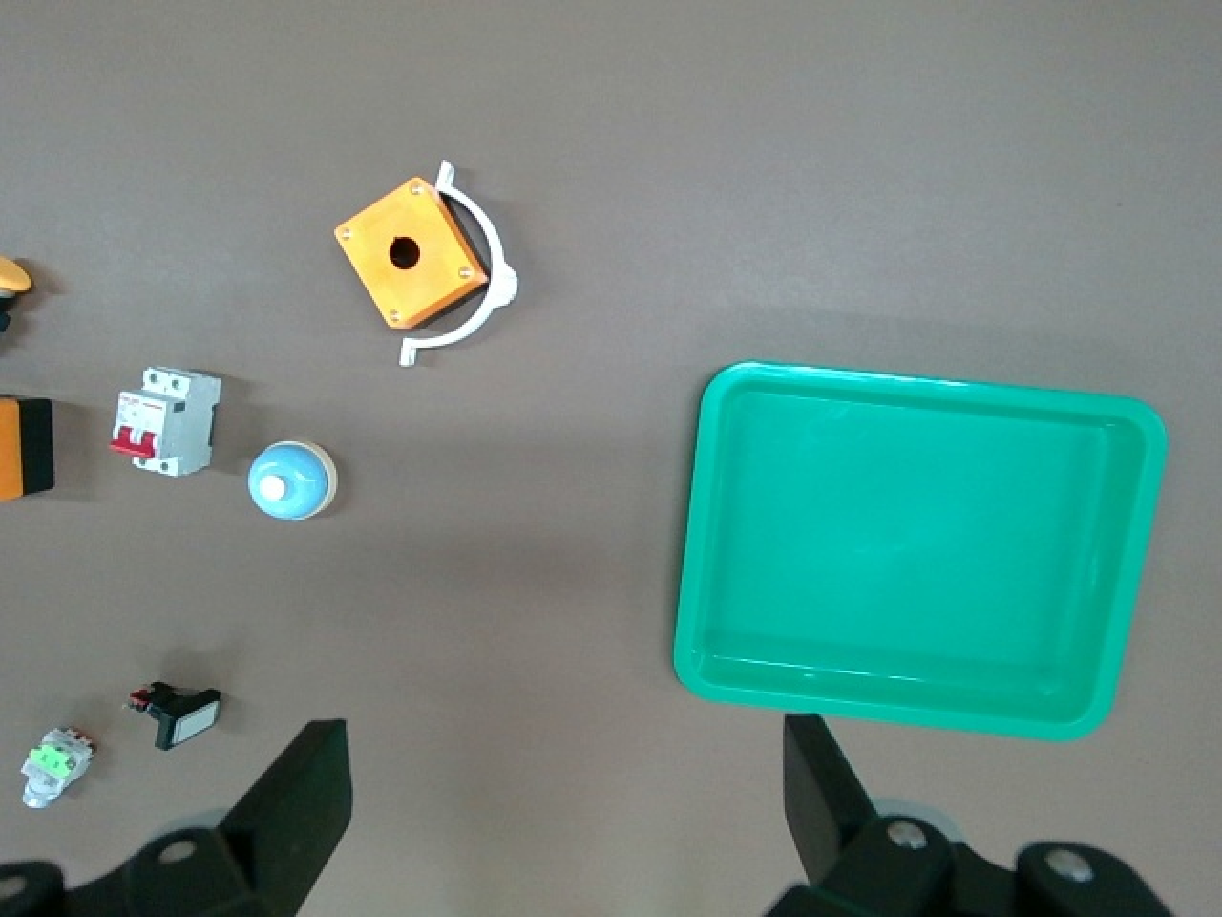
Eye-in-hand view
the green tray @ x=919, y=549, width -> 0.330 m
